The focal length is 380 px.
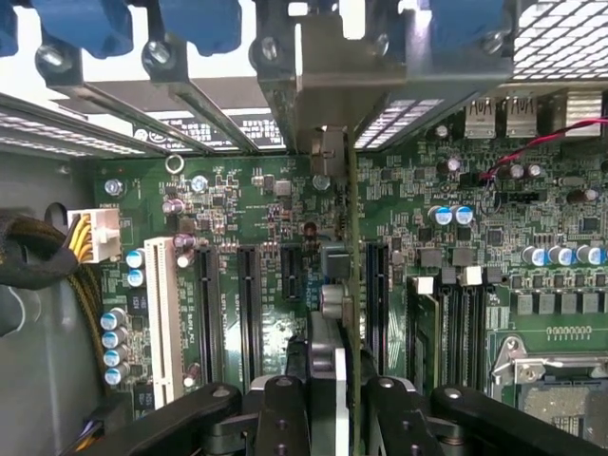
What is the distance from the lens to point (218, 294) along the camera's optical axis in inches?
7.18

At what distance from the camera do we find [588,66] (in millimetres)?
125

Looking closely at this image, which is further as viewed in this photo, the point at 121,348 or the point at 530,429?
the point at 121,348

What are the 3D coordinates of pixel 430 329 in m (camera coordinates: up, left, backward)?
(-0.041, -0.054, -0.159)

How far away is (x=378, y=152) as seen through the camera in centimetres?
17.6

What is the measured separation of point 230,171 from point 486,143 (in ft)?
0.40

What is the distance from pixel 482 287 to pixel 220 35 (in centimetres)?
15.6

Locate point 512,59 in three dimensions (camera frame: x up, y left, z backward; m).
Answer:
(0.032, -0.039, -0.069)

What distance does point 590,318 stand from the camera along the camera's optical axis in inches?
7.16

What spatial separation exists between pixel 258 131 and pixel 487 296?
0.13 meters

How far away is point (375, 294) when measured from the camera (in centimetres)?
17.6

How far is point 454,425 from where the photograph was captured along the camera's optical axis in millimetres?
91

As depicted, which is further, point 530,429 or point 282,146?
point 282,146

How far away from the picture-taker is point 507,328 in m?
0.18

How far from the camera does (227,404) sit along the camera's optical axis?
9.4cm

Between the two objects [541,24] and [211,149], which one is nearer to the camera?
[541,24]

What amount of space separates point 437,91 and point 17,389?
17.5 cm

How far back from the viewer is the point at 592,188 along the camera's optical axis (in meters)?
0.18

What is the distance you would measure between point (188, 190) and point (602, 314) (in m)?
0.21

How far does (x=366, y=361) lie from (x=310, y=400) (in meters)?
0.02

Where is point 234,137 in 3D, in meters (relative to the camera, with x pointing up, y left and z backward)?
(0.035, 0.025, -0.138)
